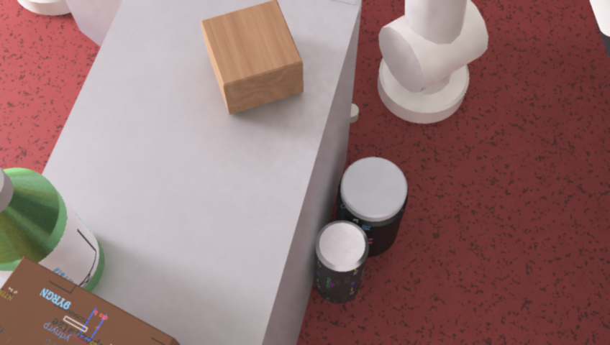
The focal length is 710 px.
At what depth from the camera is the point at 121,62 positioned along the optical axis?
57.4cm

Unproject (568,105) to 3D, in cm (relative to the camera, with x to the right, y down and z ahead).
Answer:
(34.0, -8.7, 91.4)

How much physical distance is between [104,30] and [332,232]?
1.336ft

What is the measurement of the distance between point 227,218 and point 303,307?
0.28 meters

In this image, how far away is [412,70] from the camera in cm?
81.2

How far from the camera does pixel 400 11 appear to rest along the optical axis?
0.98 m

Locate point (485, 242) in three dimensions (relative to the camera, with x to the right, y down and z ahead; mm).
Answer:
(213, 83, 838)

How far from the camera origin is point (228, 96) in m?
0.53

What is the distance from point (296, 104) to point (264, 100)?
25 mm

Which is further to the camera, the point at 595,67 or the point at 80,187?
the point at 595,67

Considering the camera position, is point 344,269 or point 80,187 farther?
point 344,269

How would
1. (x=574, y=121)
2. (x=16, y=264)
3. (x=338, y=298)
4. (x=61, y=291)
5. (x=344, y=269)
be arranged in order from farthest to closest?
(x=574, y=121), (x=338, y=298), (x=344, y=269), (x=16, y=264), (x=61, y=291)

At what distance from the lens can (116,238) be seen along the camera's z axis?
511 mm

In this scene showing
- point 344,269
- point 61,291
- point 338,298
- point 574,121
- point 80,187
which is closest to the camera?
point 61,291

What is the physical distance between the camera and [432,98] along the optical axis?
0.88 metres

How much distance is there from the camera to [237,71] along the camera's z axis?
51.8 cm

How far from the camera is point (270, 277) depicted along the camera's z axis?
1.634 ft

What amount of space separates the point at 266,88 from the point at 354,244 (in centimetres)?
22.3

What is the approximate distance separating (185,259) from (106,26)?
0.46 meters

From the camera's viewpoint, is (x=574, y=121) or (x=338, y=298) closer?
(x=338, y=298)

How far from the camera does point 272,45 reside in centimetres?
52.7

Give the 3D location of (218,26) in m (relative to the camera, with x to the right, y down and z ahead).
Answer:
(-0.065, -0.110, 0.535)

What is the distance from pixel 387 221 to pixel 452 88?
24.1 cm
